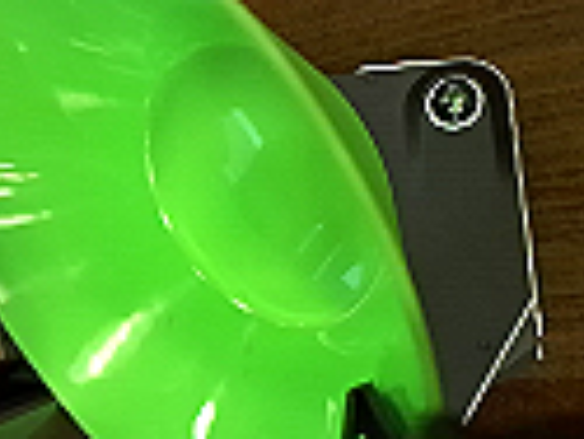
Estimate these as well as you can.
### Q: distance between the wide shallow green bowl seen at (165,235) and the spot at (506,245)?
Close to 32.3cm.

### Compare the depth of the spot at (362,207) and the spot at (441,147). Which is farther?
The spot at (441,147) is further.

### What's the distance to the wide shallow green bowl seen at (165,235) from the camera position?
19.3cm or so.

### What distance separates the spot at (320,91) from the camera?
That's 10.6cm.

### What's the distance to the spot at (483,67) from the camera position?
Roughly 39.9cm.

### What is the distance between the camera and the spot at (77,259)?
Its depth is about 18.8cm.

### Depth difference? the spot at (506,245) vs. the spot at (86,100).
Roughly 21.3cm farther from the camera.

